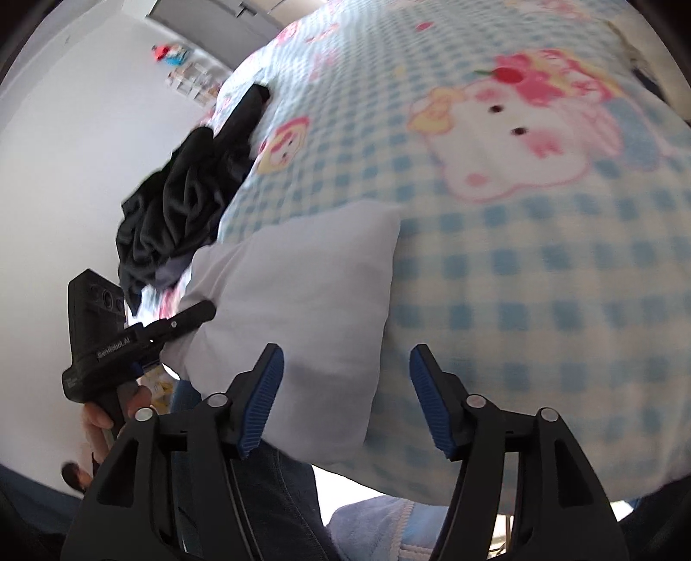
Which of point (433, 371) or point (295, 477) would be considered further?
point (295, 477)

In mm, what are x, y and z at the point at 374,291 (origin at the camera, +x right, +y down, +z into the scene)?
(17, 6, 150)

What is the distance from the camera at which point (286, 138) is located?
348 millimetres

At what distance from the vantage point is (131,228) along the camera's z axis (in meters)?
0.34

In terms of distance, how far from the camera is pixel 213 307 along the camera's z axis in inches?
7.64

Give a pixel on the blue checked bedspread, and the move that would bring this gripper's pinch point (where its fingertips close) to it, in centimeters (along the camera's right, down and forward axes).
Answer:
[540, 280], offset (9.6, -3.7, -2.4)

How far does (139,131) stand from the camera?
60.30 inches

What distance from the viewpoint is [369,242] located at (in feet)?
0.50

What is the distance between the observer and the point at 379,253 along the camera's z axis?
0.501 feet

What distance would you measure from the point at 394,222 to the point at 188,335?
18.3 centimetres

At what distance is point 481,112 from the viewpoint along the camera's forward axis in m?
0.16

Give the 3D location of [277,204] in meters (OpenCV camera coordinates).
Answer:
(-0.074, -0.086, 0.281)

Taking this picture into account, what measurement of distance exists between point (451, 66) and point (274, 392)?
325mm

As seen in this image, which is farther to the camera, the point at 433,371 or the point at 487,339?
the point at 487,339

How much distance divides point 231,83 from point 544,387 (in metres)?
1.57

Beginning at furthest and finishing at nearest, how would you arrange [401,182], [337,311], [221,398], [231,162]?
[231,162] → [401,182] → [337,311] → [221,398]

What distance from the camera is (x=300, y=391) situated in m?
0.14

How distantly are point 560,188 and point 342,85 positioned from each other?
344 millimetres

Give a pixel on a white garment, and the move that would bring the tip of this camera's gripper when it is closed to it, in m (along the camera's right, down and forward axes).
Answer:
[302, 297], offset (-0.025, -0.027, 0.025)
